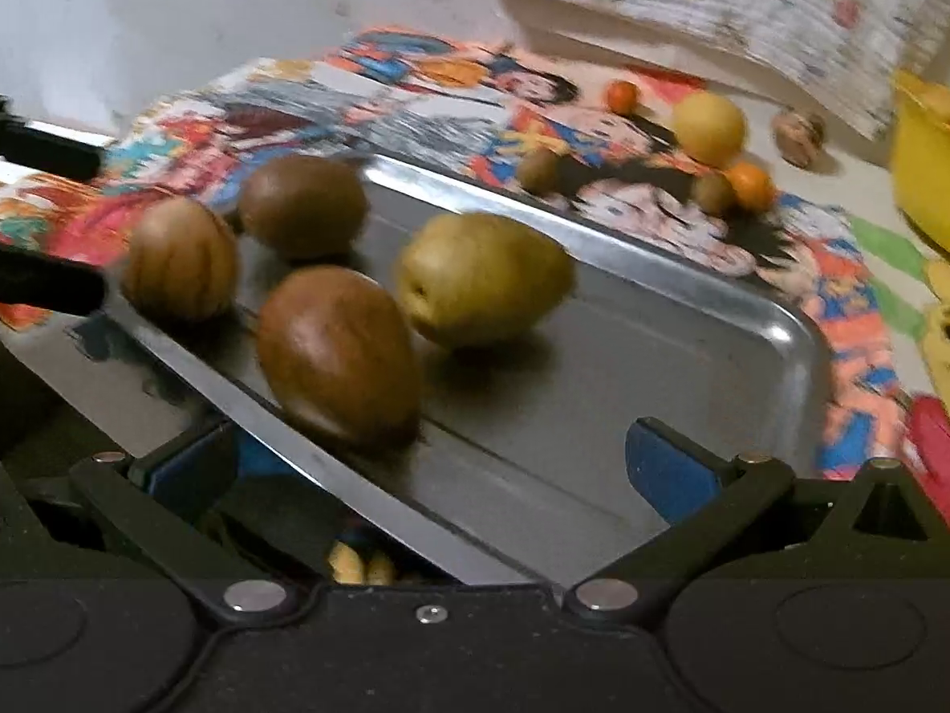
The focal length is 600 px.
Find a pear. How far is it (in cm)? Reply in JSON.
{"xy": [476, 277], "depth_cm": 21.8}
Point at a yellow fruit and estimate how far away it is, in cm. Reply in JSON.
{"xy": [708, 124], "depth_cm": 39.8}
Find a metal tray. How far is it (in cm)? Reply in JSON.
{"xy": [512, 483], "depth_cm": 19.6}
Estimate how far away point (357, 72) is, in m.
0.523
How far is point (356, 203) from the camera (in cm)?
28.3
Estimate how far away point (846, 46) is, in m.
0.398
